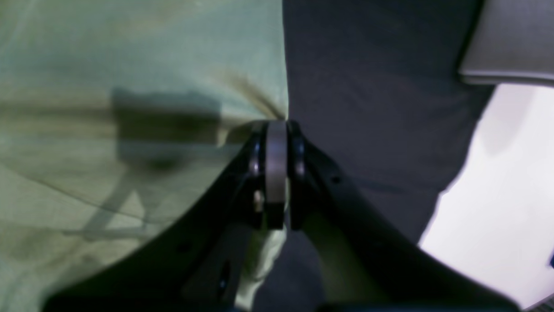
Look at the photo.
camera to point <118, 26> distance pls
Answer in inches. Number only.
5.3
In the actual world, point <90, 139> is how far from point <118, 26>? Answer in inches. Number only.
2.5
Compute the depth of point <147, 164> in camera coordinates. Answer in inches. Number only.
6.0
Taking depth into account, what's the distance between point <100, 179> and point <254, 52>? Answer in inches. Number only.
4.6
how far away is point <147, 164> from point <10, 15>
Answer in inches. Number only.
3.6
